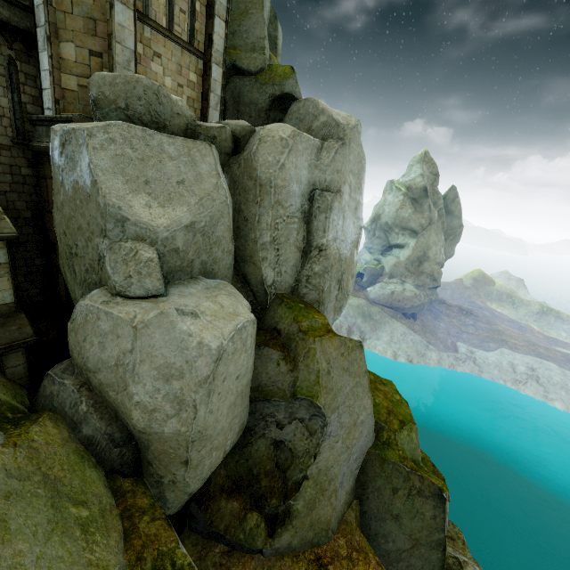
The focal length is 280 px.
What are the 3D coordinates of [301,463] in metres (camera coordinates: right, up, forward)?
(0.58, -6.30, 10.06)

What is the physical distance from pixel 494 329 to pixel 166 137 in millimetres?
61735

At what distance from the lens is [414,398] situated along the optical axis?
124 feet

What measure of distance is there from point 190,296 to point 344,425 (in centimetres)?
751

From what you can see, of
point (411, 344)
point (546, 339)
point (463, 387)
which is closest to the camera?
point (463, 387)

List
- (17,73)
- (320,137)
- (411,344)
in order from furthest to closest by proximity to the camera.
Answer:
(411,344) > (320,137) > (17,73)

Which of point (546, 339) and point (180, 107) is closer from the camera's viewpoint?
point (180, 107)

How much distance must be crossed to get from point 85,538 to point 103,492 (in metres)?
1.32

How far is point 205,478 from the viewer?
26.4 feet

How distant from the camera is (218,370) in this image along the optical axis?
22.5 feet

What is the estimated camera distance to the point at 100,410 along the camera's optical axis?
7.23 m

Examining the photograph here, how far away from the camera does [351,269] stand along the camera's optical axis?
15.7m

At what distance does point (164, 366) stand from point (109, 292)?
8.27 ft

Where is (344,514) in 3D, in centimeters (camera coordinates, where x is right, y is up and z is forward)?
(223, -863, 1073)

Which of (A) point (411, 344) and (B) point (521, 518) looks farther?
(A) point (411, 344)

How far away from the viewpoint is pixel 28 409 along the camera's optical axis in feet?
25.2

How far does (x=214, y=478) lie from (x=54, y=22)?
15367mm

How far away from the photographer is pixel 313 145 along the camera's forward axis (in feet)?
39.3

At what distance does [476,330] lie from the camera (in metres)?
51.1

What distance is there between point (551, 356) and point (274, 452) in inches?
2177

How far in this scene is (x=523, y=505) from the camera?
101ft

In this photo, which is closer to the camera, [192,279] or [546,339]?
[192,279]

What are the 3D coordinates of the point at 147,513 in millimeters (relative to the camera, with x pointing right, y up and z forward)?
(-3157, -5241, 6539)
